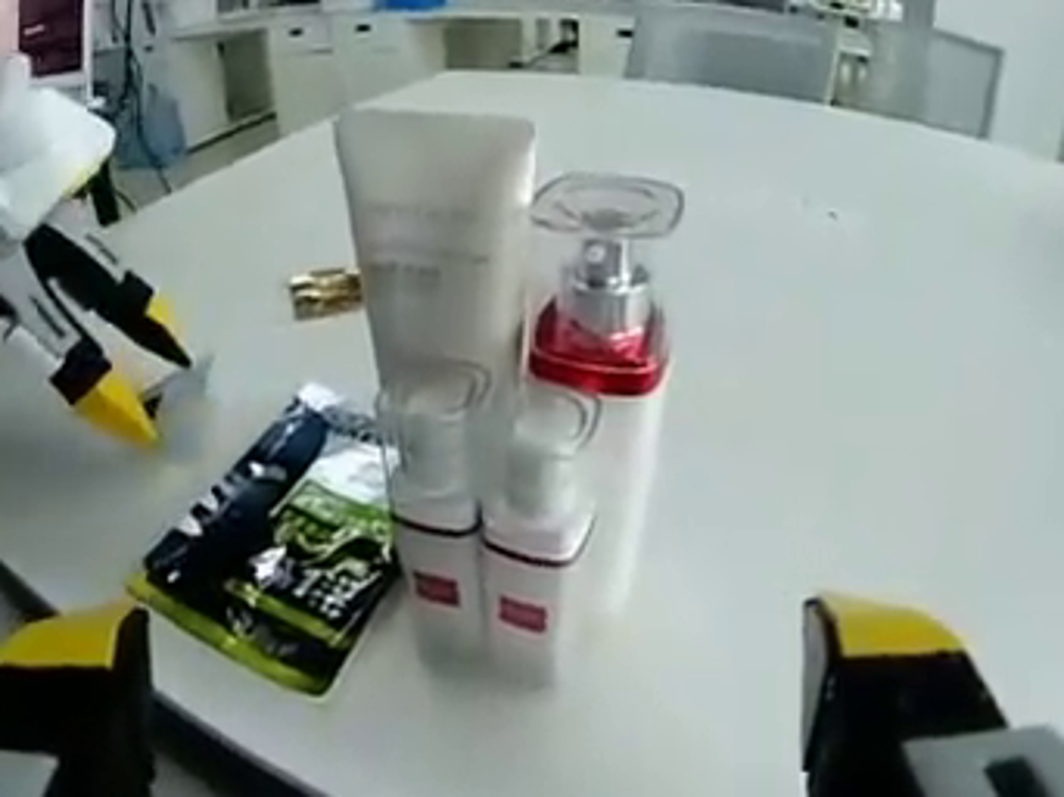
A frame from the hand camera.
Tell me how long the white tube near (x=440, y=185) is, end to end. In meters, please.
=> 0.070 m.
